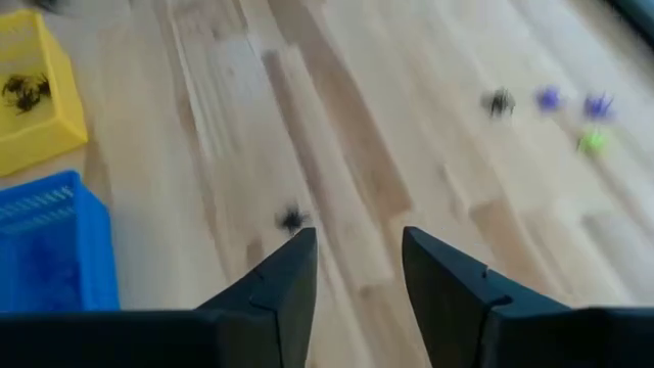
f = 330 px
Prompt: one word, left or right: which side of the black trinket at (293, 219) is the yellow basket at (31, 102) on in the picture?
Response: Left.

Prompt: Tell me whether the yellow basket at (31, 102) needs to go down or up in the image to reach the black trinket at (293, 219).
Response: Down.

